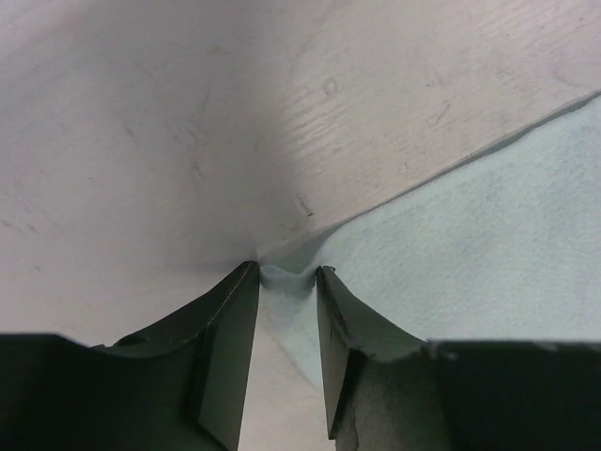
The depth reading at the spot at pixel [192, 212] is 13 cm.
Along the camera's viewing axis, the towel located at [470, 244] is 17 cm out.
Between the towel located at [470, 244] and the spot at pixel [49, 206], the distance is 17 cm.
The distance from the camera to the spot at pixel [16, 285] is 13 cm.
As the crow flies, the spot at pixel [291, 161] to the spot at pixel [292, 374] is 12 cm.
